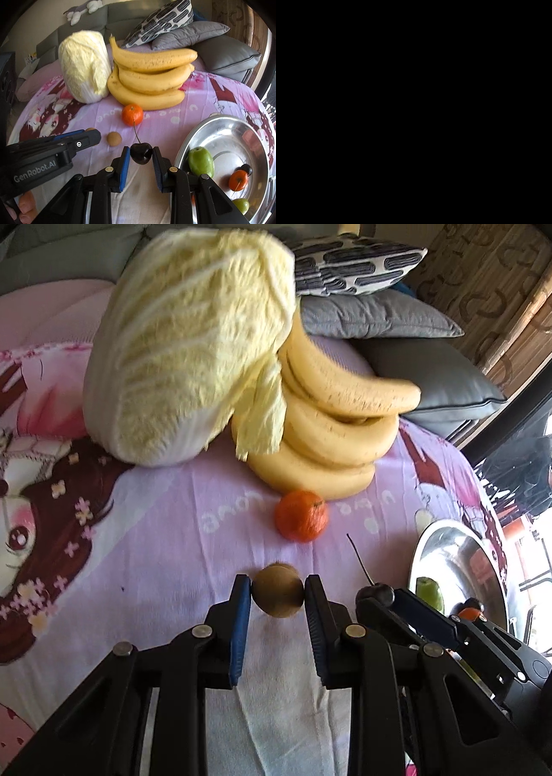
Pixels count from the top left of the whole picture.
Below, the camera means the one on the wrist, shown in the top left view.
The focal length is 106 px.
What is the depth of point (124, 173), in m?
0.08
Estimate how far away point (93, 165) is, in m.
0.16
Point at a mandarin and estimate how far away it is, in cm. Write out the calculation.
Position in the image: (132, 114)
Edge pixels: (130, 126), (134, 104)
Size in the image = √((134 - 130)² + (126 - 104)²) = 22 px
Actual size ≈ 4.0 cm
Distance from the camera = focal length · actual size / size in the image = 106 · 4.0 / 22 = 19.3 cm
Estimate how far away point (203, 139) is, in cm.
15.6
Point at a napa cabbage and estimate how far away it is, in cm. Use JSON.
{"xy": [84, 67], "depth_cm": 14.4}
